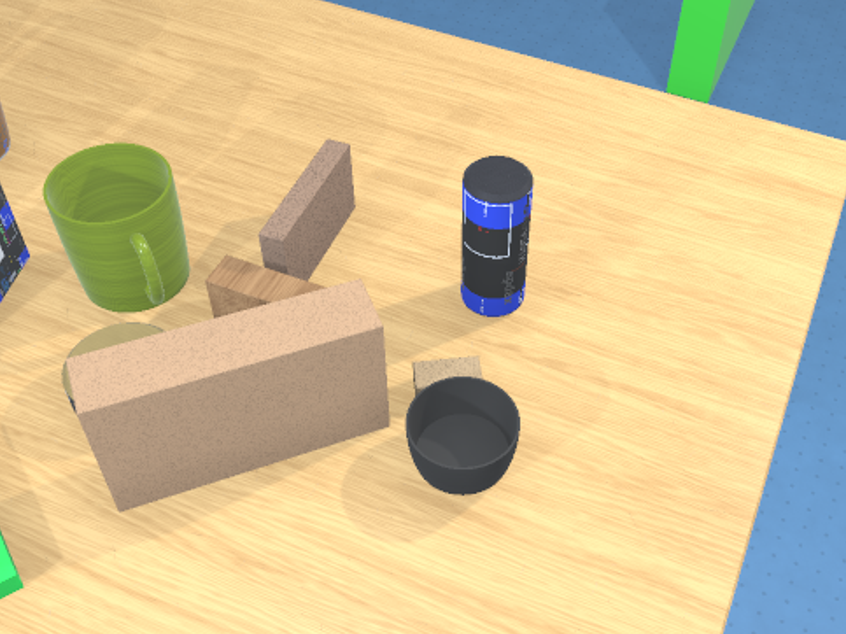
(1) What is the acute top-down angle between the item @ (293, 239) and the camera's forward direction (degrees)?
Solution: 23
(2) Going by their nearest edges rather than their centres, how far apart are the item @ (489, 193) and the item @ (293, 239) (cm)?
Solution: 12.5
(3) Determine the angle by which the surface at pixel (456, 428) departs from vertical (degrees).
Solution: 90
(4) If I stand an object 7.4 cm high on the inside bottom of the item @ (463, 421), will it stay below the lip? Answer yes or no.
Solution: No.
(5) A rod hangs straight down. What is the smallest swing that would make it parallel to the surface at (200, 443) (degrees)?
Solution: 0
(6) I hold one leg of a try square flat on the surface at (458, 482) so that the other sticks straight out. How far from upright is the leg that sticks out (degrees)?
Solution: 83
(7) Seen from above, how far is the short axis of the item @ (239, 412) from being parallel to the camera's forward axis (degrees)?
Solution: 20
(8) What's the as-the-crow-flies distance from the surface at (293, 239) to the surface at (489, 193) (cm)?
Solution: 17.1
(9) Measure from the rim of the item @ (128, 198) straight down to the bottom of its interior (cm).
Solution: 9.9
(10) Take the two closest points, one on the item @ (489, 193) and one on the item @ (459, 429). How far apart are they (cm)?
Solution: 9.4
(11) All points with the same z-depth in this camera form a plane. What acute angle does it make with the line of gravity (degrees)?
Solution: 48
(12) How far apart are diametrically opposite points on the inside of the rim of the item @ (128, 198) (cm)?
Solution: 9.0
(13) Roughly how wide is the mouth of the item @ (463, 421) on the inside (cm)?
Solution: 7.8
